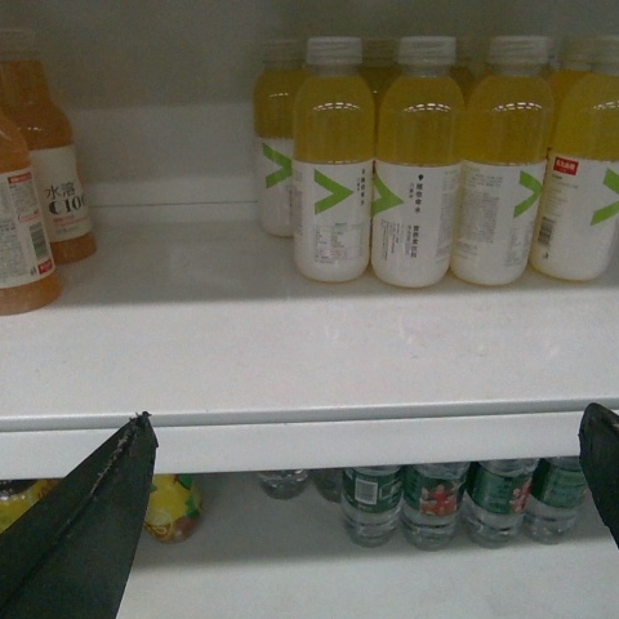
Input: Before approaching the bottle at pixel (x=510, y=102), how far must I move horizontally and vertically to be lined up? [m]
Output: 0.130 meters to the right, 0.022 meters up
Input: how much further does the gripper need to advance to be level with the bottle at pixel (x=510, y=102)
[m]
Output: 0.319 meters
